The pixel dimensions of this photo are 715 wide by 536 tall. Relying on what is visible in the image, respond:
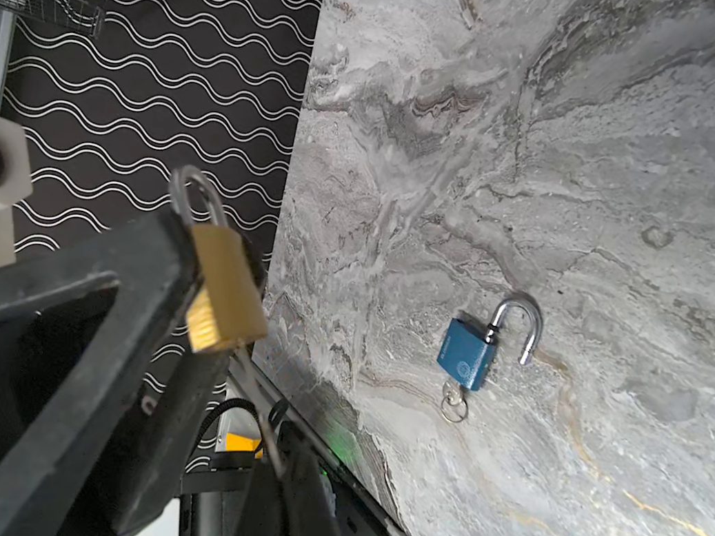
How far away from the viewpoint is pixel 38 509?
0.087 meters

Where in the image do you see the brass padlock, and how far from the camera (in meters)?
[225, 295], 0.098 meters

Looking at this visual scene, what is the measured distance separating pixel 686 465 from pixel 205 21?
0.652 metres

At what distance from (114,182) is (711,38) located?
597 mm

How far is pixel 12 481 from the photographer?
84 mm

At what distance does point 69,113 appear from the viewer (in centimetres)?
52.5

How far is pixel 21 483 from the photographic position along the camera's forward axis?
84 millimetres

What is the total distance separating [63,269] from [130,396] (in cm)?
3.0

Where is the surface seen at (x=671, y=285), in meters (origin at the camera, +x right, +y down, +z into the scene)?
(0.159, 0.006, 0.271)

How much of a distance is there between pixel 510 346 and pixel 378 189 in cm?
20.1

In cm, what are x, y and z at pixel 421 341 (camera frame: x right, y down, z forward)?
(4.9, 5.5, 40.9)

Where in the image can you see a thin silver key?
(257, 395)

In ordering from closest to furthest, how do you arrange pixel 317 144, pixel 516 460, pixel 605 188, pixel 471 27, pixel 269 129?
pixel 605 188
pixel 516 460
pixel 471 27
pixel 317 144
pixel 269 129

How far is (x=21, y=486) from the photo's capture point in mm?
84

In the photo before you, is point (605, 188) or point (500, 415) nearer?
point (605, 188)

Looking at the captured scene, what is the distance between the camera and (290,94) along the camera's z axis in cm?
69.6

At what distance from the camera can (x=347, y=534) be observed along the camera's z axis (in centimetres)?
43.9

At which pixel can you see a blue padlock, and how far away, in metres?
[469, 351], 0.351 metres

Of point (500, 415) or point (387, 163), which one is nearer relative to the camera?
point (500, 415)

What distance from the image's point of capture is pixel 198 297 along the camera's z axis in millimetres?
94
